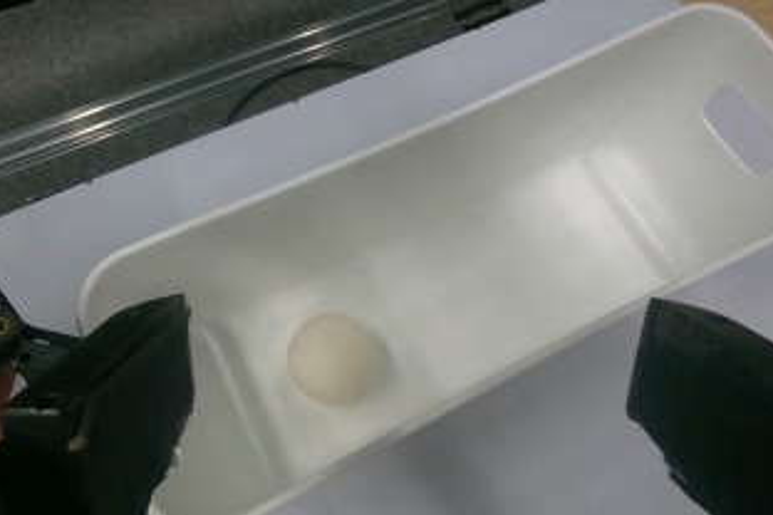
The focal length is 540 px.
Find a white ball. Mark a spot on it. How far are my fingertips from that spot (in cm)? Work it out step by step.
Where the fingertips would meet: pixel (398, 328), depth ≈ 11.2 cm
White ball: pixel (335, 350), depth ≈ 24.0 cm
Forward = object depth − fingertip depth = 24.0 − 11.2 = 12.8 cm
Right of the fingertips ≈ -1.8 cm
Down from the fingertips ≈ 1.7 cm
Total distance = √(forward² + right² + down²) = √(12.8² + (-1.8)² + 1.7²) = 13.0 cm
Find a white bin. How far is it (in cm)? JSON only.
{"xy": [504, 229], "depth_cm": 28.5}
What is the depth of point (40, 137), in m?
1.09
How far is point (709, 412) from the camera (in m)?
0.08
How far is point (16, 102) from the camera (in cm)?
114.7
